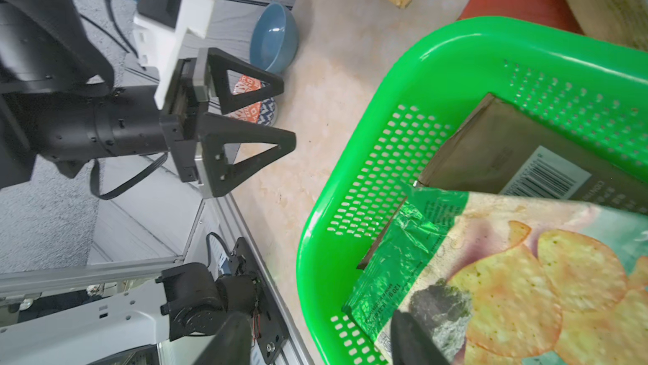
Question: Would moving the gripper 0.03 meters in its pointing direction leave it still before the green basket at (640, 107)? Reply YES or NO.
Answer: YES

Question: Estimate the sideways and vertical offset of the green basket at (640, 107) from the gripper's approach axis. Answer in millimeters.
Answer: right by 153; up by 48

